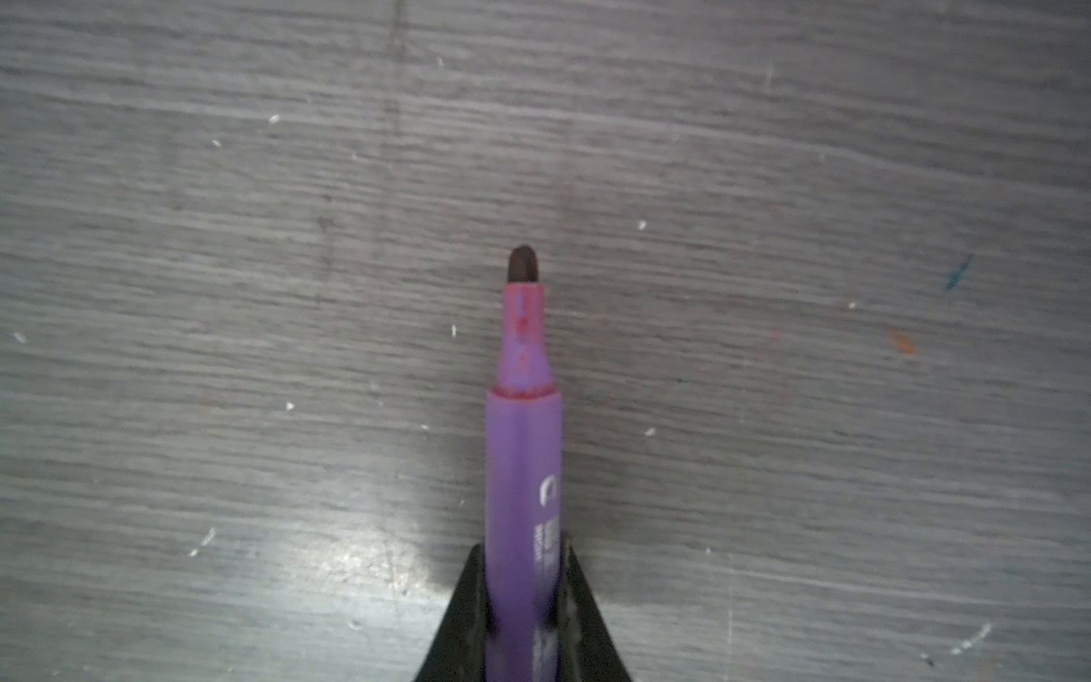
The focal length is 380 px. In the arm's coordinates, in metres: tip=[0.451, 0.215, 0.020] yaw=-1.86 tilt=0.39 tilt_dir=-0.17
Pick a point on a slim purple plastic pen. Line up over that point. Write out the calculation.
Slim purple plastic pen: at (517, 657)
Where the gripper would land: (518, 561)
Error right in the image ≈ 0.001 m
Error up in the image ≈ -0.007 m
Image right, in the arm's axes = (cos(yaw), sin(yaw)) = (cos(-1.86), sin(-1.86)) = (-0.285, -0.958)
Image up, in the arm's axes = (-sin(yaw), cos(yaw)) = (0.958, -0.285)
Move = error right × image right + error up × image up = 0.001 × (-0.285, -0.958) + (-0.007) × (0.958, -0.285) = (-0.007, 0.001) m
Goal = tip + move = (0.451, 0.215) + (-0.007, 0.001) = (0.444, 0.216) m
Distance to move = √((-0.007)² + 0.001²) = 0.007 m
Lined up before moving (within 0.02 m)? 0.007 < 0.02, so yes
